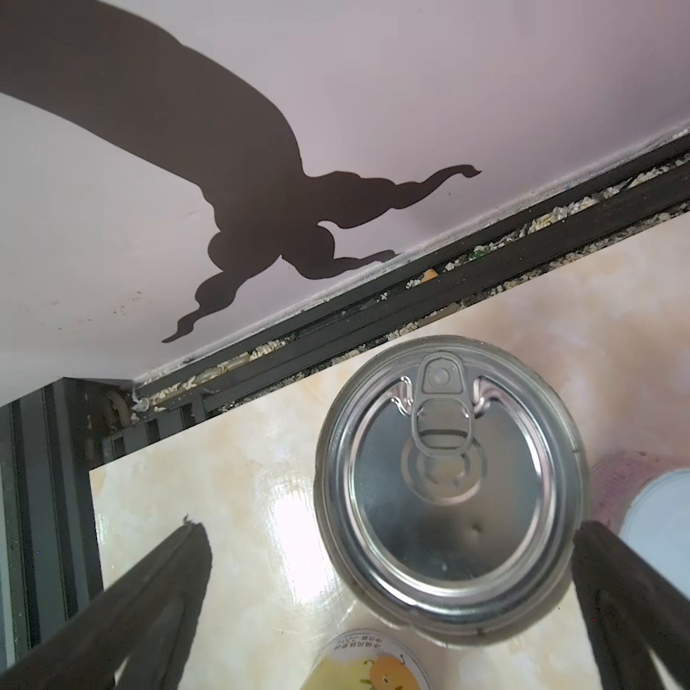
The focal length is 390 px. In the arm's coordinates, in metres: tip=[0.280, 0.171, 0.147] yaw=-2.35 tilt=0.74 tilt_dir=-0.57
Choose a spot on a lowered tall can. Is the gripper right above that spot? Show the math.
Lowered tall can: at (454, 506)
Going straight down, the gripper lands at: (400, 522)
Offset right in the picture ≈ 0.018 m
Offset up in the picture ≈ 0.005 m
Picture right, in the arm's axes = (cos(yaw), sin(yaw)) = (cos(-2.35), sin(-2.35)) = (-0.703, -0.711)
Picture up, in the arm's axes = (-sin(yaw), cos(yaw)) = (0.711, -0.703)
Move = offset right × picture right + offset up × picture up = 0.018 × (-0.703, -0.711) + 0.005 × (0.711, -0.703) = (-0.009, -0.016) m
Goal = tip + move = (0.280, 0.171) + (-0.009, -0.016) = (0.271, 0.155) m
Distance to move = √((-0.009)² + (-0.016)²) = 0.018 m
Lined up (within 0.02 m)? 0.018 < 0.02, so yes
